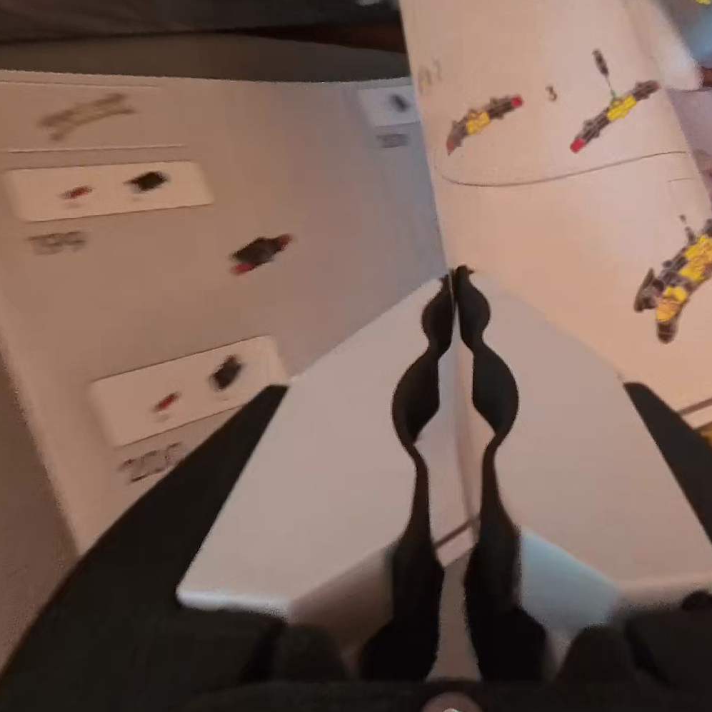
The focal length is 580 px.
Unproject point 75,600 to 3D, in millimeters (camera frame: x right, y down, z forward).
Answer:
(-30, 27, 72)

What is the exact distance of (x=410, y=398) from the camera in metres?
0.096

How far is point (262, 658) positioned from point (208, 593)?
11mm

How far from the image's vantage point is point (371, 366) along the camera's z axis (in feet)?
0.330

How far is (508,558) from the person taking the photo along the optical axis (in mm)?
75

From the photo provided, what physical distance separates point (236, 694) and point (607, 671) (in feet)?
0.115

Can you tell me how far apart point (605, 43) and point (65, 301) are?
24.3cm

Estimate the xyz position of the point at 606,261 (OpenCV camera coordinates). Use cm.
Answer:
(10.6, -4.0, 22.6)

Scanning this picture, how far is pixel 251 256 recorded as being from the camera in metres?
0.205

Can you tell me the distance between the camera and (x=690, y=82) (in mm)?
421

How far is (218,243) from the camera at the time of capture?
201 mm

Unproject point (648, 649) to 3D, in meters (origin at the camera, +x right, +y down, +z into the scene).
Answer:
(0.030, 0.030, 0.056)

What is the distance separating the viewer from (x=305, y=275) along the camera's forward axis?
0.211 metres

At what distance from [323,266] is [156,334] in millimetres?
62

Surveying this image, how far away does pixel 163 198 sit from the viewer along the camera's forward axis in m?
0.198

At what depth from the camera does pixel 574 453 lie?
7.9 centimetres
